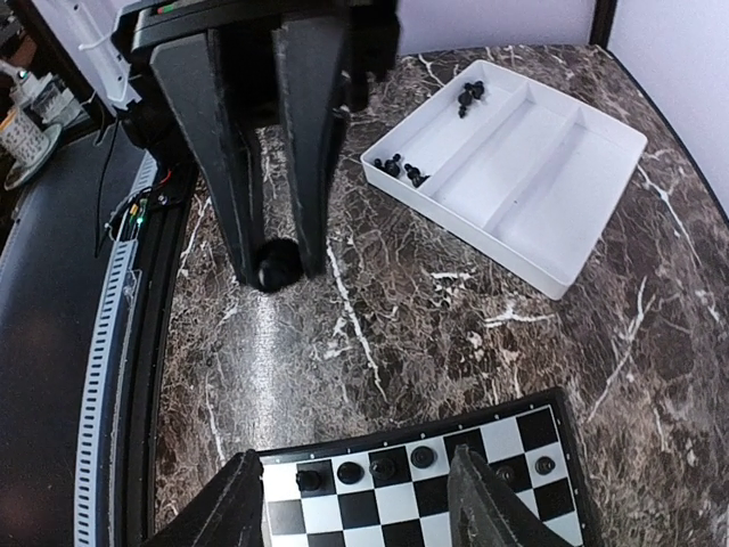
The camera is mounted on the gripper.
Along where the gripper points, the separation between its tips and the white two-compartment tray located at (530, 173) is 35.1 centimetres.
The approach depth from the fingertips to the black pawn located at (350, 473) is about 13.0 centimetres.
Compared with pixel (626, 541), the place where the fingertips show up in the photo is higher.
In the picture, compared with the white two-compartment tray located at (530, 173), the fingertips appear lower.
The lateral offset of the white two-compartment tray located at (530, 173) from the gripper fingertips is 19.8 centimetres to the right.
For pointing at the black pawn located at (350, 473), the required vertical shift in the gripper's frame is down.
